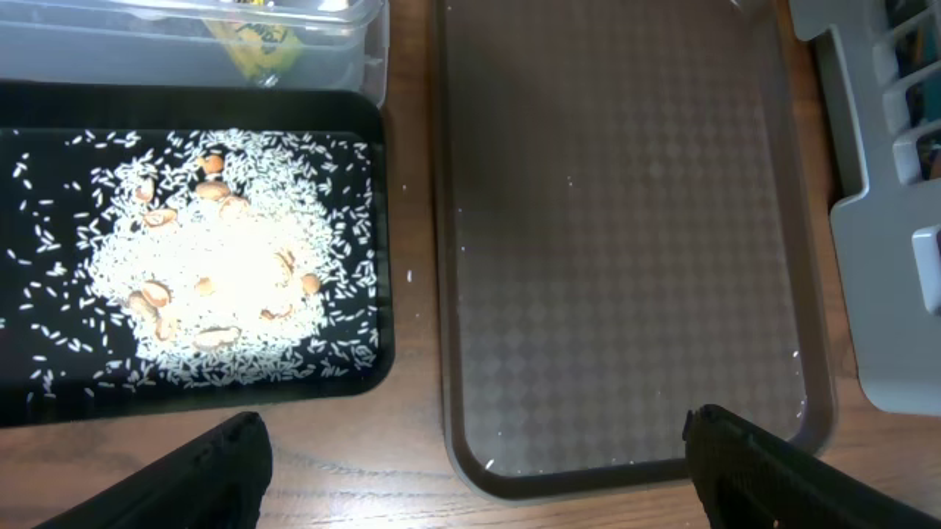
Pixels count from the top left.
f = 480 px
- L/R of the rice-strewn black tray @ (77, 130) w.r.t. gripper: left
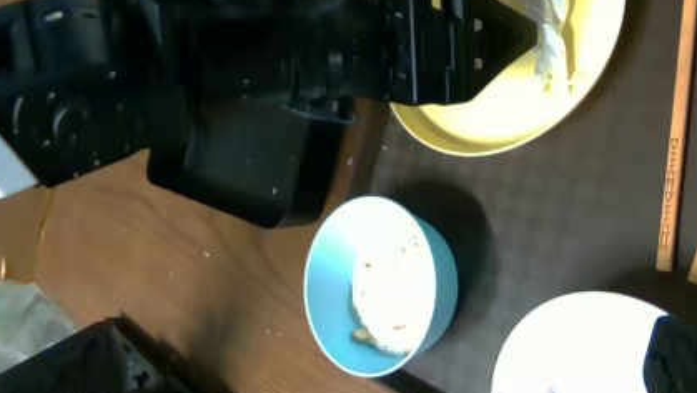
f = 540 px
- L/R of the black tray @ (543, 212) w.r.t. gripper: right
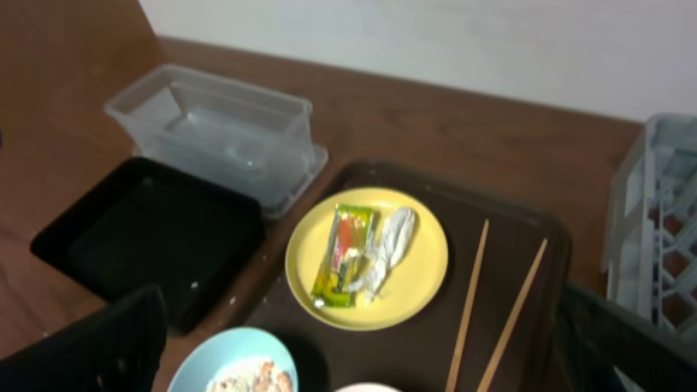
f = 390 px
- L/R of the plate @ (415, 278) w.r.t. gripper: right
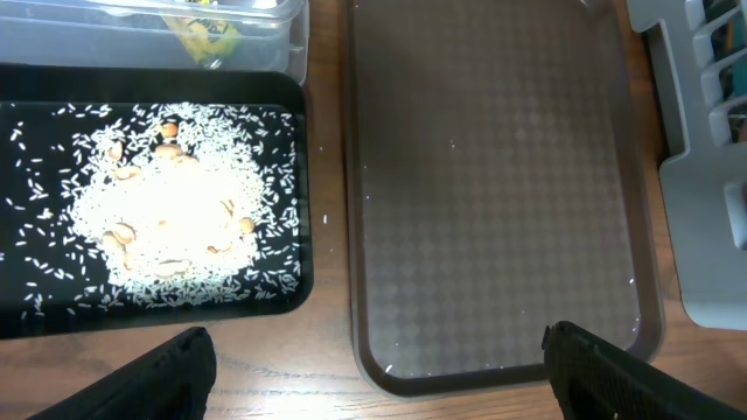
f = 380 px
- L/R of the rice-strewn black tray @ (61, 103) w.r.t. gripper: left
